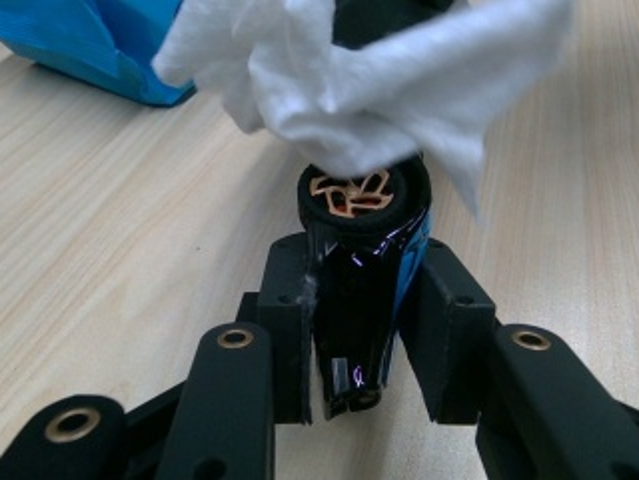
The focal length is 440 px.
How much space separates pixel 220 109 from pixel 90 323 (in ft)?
0.39

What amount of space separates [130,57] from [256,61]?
0.487 ft

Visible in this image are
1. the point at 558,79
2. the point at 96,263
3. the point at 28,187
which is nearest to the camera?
the point at 96,263

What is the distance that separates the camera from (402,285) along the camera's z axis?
83mm

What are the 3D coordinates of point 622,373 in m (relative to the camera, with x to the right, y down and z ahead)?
(0.089, 0.039, 0.126)

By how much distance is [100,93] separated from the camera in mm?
230

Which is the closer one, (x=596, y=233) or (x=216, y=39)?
(x=216, y=39)

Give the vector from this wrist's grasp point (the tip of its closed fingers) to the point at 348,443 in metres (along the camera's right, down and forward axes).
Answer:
(-0.001, 0.048, 0.005)

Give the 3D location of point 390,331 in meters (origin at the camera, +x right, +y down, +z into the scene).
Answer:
(0.014, 0.018, 0.088)

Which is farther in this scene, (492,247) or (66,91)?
(66,91)

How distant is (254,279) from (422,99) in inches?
3.75

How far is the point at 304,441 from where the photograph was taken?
119 mm

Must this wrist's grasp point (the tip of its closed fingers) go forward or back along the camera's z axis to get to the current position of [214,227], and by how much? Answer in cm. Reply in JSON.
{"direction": "forward", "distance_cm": 5.5}

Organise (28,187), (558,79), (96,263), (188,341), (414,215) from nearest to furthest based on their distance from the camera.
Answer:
(414,215) → (188,341) → (96,263) → (28,187) → (558,79)

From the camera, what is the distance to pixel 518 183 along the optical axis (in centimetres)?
17.5

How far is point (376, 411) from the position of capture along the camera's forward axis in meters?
0.12

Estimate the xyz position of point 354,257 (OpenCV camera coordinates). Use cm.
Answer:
(0.6, 0.3, 7.6)

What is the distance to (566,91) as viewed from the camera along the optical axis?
0.21 m

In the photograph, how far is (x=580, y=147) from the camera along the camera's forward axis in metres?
0.19

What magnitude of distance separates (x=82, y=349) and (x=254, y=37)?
0.12 meters

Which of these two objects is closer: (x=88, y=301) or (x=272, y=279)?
(x=272, y=279)

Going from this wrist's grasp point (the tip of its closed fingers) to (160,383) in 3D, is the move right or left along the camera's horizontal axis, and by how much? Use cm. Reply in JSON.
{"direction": "left", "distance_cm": 5.7}

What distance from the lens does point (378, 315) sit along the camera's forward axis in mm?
84

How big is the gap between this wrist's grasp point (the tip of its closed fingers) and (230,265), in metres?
0.06

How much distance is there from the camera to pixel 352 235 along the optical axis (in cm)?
7.3

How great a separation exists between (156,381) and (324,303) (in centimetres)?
7.7

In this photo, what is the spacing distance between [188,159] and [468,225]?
4.81 inches
